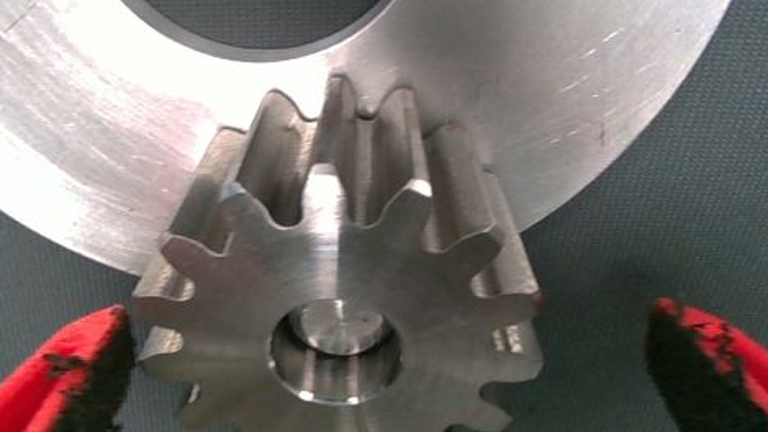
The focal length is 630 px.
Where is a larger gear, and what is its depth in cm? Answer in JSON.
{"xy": [344, 297], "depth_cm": 7.6}
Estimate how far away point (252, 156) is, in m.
0.079
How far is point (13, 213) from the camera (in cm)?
10.4
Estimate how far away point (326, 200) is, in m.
0.071
